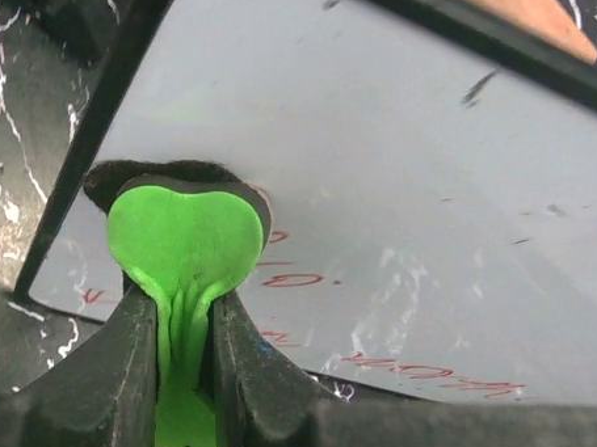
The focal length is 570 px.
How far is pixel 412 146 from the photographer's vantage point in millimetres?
123

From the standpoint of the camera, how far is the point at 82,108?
10.37 inches

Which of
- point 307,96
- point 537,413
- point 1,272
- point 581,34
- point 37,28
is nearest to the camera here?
point 537,413

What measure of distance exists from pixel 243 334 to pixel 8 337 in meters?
0.168

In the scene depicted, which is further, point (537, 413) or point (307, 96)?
point (307, 96)

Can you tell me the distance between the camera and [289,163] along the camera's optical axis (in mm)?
129

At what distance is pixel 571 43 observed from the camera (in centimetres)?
50.8

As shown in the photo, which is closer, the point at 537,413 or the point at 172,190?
the point at 537,413

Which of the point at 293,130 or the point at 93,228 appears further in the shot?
the point at 93,228

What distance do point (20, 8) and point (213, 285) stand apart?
20.7 centimetres

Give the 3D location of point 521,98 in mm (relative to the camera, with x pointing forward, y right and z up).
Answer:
(112, 40, 23)

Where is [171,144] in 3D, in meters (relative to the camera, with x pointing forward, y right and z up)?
(0.124, -0.028, 0.017)

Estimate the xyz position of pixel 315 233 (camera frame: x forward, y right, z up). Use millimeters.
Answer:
(162, 4, -3)

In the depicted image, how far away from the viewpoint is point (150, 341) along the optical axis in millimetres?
103

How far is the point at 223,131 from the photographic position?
0.387 feet

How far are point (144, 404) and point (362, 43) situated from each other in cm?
6.8

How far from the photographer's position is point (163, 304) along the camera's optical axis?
0.122 metres

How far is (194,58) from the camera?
99mm

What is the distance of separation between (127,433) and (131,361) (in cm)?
2.3

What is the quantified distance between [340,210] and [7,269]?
161mm

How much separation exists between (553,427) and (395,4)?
7.0 centimetres

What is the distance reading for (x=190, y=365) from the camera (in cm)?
12.5

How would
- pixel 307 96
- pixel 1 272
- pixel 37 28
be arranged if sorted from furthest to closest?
pixel 37 28 > pixel 1 272 > pixel 307 96
